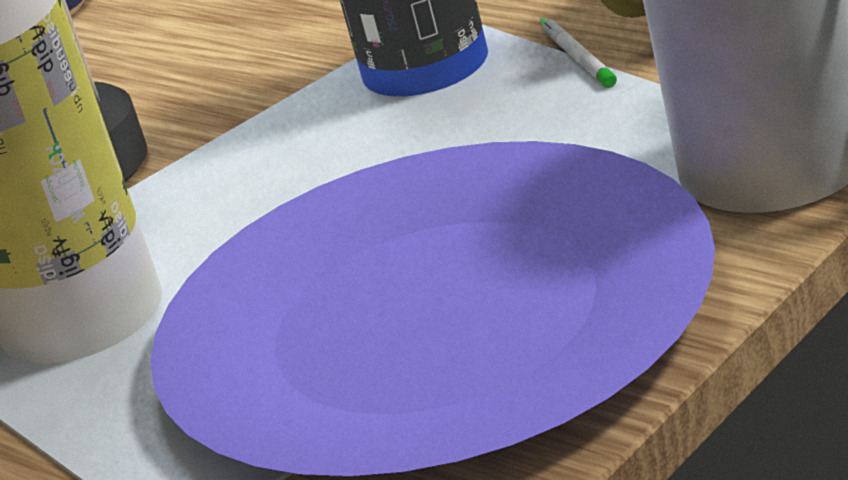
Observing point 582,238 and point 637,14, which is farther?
point 637,14

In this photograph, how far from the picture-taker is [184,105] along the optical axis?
1.151 meters

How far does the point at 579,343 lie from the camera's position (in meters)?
0.869

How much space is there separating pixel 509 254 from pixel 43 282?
0.198m

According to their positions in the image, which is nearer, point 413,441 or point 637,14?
point 413,441

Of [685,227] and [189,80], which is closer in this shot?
[685,227]

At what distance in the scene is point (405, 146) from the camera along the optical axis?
105.3 centimetres

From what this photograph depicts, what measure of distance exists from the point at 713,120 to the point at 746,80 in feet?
0.083

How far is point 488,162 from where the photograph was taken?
995mm

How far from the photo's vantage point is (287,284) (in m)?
0.958

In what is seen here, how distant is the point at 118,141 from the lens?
1080 mm

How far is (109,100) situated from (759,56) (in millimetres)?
355

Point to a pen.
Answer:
(579,53)

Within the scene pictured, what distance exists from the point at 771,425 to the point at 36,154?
1.299m

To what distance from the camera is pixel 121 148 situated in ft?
3.550

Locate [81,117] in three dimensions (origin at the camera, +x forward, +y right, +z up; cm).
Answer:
(92.3, -14.3, 5.1)

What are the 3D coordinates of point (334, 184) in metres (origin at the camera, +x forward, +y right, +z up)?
(1.007, -0.041, 0.025)

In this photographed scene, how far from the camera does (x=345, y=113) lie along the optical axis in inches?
43.14
